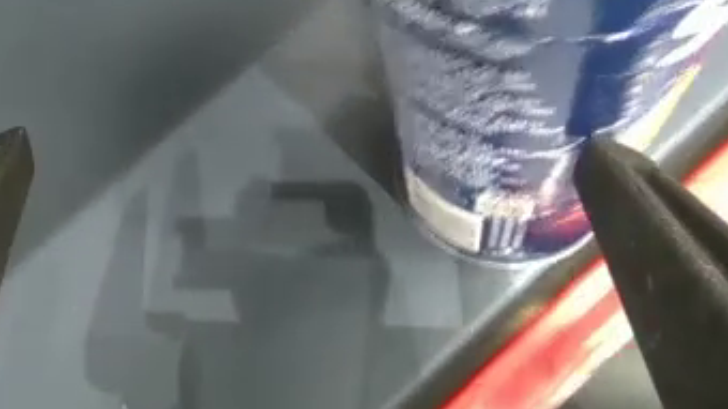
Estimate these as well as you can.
Find the real distance, not the image one, between point 350,110 and point 150,405.
A) 22.3 cm
B) 44.5 cm
C) 11.2 cm
D) 88.7 cm
Answer:
C) 11.2 cm
Now find how far point 221,341 is from point 61,375.
A) 12.5 cm
B) 3.5 cm
C) 5.4 cm
D) 8.2 cm
Answer:
C) 5.4 cm
What's the spatial distance between point 596,350 and point 532,407 (cm)?
Answer:
2.5 cm
Along the viewing direction, how far away is point 150,405?
A) 20.4 cm
B) 14.4 cm
Answer:
A) 20.4 cm
Find the depth of point 532,407.
A) 41.4 cm
B) 10.0 cm
C) 20.3 cm
Answer:
C) 20.3 cm
camera to point 221,341 distance pls
A) 20.9 cm
B) 9.7 cm
C) 45.0 cm
D) 4.5 cm
Answer:
A) 20.9 cm
